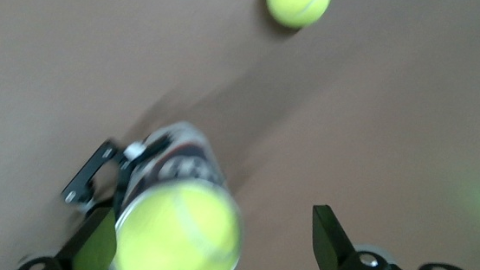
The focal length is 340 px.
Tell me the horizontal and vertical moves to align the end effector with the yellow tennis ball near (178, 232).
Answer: Left by 0.9 in, down by 1.1 in
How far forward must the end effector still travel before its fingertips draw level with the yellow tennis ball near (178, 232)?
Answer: 1.3 in
